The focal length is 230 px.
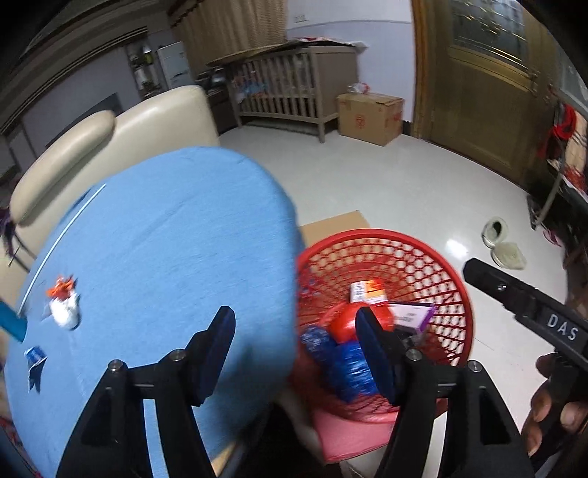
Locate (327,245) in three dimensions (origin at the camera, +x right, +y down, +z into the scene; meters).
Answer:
(0.045, -0.009, 0.296)

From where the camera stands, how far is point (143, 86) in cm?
268.3

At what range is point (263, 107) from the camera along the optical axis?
1893 millimetres

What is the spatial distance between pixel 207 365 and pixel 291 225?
0.21 m

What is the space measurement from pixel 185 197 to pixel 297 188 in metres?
1.09

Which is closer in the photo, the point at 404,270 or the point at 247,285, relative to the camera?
the point at 247,285

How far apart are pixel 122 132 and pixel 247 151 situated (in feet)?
4.69

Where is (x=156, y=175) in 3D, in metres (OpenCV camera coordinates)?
(-0.322, -0.182, 0.441)

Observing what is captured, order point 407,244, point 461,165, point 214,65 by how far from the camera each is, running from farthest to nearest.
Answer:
1. point 214,65
2. point 461,165
3. point 407,244

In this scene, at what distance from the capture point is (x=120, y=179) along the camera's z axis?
0.51m

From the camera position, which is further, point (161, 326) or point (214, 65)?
point (214, 65)

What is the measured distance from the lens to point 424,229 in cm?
101.8

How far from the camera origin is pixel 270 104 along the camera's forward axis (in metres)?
1.81

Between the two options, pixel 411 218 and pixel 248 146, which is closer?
pixel 411 218

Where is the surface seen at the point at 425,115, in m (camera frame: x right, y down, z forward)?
(1.173, -1.215, 1.473)

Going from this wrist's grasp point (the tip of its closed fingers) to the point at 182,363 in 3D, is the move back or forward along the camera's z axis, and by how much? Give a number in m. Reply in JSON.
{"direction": "back", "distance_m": 0.064}

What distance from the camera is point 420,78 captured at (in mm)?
1241

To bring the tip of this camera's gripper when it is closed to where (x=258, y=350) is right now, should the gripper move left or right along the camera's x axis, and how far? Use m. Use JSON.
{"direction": "left", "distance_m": 0.028}

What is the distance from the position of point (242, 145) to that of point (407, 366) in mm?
2235

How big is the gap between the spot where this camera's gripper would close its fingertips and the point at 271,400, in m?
0.08

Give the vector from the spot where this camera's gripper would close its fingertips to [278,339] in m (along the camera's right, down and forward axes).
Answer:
(-0.013, 0.038, 0.050)

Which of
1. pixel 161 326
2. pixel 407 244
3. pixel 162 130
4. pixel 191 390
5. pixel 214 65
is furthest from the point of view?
pixel 214 65

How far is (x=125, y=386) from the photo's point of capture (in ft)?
0.17

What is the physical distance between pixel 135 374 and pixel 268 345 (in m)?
0.12

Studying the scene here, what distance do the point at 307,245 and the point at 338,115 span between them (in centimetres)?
171.0

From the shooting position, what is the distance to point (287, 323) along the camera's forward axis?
0.626ft

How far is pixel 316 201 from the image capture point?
1.25 metres
